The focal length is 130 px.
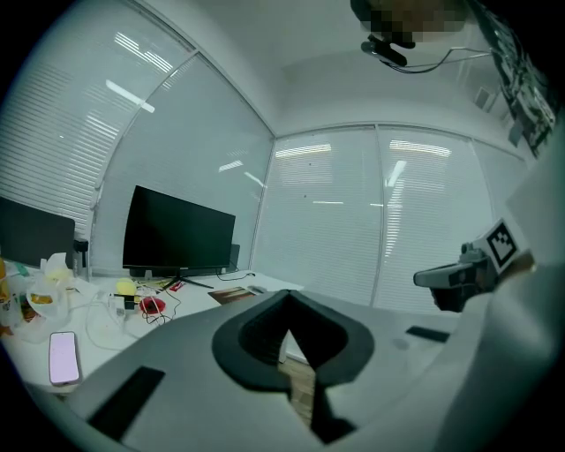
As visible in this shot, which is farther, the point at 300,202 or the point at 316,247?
the point at 300,202

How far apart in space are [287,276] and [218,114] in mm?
1521

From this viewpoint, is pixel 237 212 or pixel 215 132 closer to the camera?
pixel 215 132

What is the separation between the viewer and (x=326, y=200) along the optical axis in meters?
1.143

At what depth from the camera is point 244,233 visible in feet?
4.163

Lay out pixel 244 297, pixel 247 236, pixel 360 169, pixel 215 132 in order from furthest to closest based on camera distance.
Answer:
1. pixel 247 236
2. pixel 360 169
3. pixel 215 132
4. pixel 244 297

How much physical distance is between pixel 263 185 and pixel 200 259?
1.033m

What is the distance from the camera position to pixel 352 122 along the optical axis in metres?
1.124

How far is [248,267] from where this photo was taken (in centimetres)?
134.0

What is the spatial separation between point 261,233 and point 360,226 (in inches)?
36.92

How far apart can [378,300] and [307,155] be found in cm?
148.6

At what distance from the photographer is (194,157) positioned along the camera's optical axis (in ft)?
2.458

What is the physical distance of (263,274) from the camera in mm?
1282

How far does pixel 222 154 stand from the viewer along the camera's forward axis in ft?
3.098

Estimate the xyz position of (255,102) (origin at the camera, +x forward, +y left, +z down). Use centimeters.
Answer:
(114.5, 31.9, -135.9)

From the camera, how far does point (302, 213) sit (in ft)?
4.007

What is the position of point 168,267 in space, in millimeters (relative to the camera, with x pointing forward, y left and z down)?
(530, 585, 209)

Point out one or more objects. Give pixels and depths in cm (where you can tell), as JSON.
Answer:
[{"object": "dark monitor", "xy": [177, 230], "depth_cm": 57.9}, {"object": "white desk", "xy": [106, 340]}]
